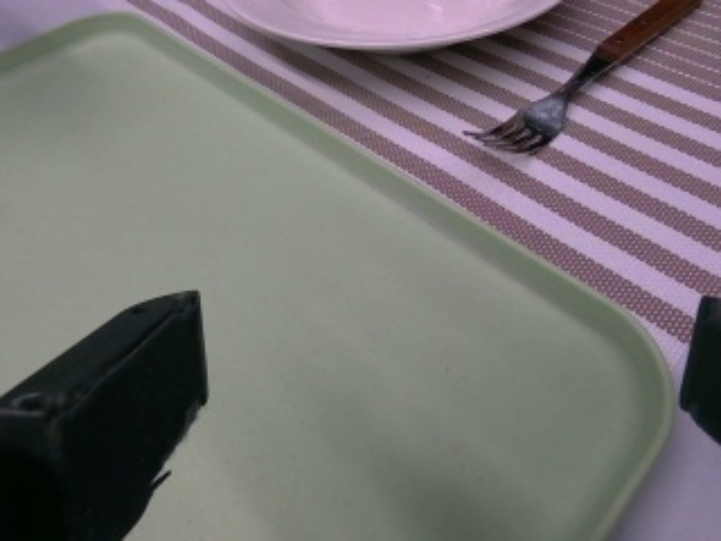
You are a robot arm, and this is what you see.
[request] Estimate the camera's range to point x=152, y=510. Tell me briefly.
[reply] Its depth is about 14.6 cm.
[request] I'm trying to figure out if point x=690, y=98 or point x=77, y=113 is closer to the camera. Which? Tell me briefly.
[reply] Point x=690, y=98 is nearer the lens.
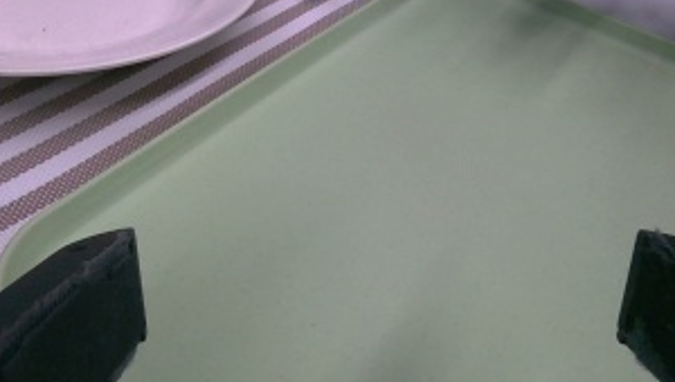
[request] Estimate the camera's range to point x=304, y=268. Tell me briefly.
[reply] Its depth is about 18.6 cm.
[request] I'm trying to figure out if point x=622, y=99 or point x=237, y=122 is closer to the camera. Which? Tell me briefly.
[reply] Point x=237, y=122 is nearer the lens.
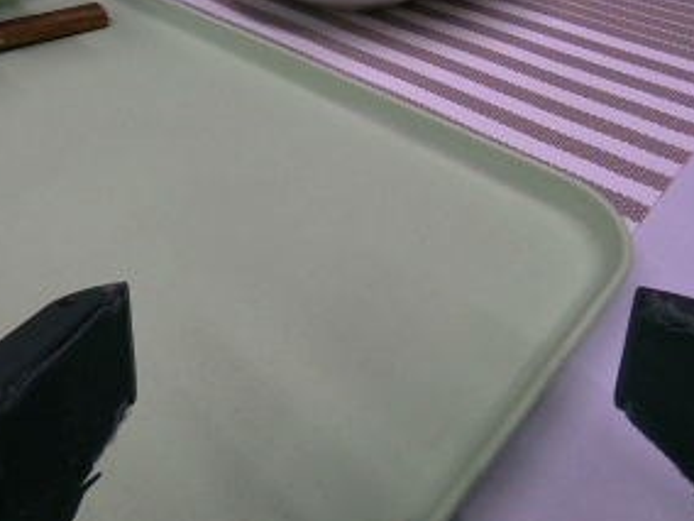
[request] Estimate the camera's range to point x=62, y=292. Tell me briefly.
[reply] Its depth is about 17.4 cm.
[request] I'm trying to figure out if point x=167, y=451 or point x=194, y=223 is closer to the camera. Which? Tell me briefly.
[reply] Point x=167, y=451 is nearer the lens.
